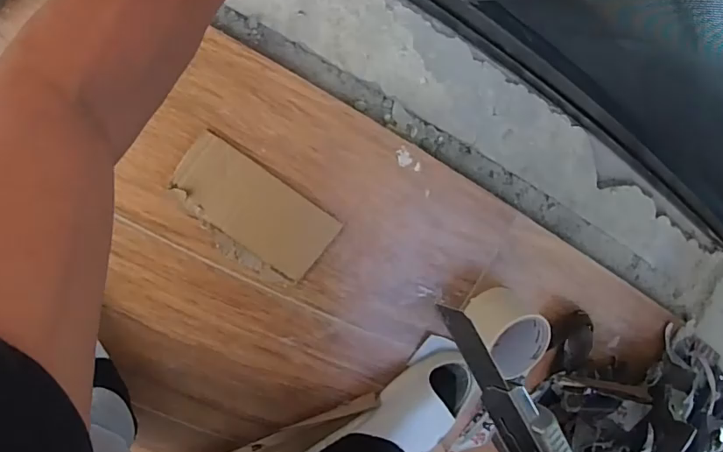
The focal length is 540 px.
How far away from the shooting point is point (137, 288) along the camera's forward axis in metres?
0.504

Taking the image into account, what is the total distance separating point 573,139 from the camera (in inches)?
25.80

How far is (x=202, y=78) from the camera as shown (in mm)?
456

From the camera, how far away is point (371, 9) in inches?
20.63

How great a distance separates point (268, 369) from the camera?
1.889 ft

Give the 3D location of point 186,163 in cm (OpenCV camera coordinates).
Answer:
(-15.9, -5.5, 47.2)

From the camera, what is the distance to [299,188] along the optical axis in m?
0.522

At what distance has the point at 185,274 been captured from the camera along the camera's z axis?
1.688ft

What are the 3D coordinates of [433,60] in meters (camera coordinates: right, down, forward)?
(0.081, -0.175, 0.562)

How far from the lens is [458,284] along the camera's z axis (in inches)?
24.53

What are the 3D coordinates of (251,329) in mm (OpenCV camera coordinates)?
(-114, 112, 562)

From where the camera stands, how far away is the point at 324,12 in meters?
0.509
